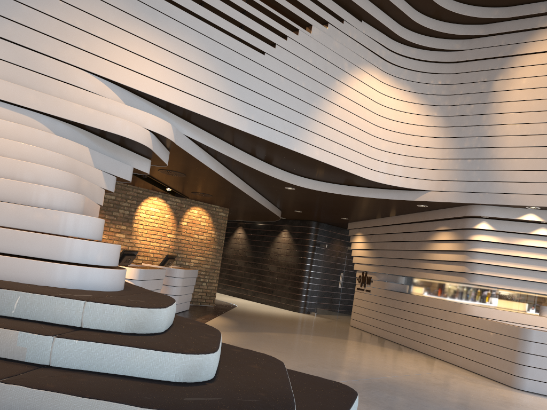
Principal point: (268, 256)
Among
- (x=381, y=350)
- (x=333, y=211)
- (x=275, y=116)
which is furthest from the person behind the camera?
(x=333, y=211)

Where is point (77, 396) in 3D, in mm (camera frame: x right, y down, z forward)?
(-882, 651, 2183)

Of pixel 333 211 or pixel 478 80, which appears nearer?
pixel 478 80

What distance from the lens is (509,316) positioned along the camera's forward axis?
792 cm

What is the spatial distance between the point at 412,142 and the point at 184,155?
3.96 m

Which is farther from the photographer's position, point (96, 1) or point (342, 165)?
point (342, 165)

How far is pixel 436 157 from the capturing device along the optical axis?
783cm

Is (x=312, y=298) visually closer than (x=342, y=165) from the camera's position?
No

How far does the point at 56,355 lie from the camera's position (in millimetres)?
2525

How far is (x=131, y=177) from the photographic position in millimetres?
5437

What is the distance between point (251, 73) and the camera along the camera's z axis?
19.4 feet

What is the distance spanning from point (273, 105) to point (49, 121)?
9.43 feet

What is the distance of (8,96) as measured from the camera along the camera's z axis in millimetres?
4112

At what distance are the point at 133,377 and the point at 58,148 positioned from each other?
2.68 metres

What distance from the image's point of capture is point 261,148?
6714 mm

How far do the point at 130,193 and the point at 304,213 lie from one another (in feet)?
14.6

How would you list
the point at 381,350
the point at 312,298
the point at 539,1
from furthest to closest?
the point at 312,298 → the point at 381,350 → the point at 539,1

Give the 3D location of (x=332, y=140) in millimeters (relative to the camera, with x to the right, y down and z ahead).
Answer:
(965, -1726, 7048)

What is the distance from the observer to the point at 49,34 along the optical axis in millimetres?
4344

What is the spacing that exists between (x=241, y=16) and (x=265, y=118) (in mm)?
1239

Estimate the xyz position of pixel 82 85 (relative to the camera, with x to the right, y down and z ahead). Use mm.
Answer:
(-1807, -1664, 4587)

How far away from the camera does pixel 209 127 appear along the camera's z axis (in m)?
6.02

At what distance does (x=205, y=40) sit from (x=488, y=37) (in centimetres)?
484
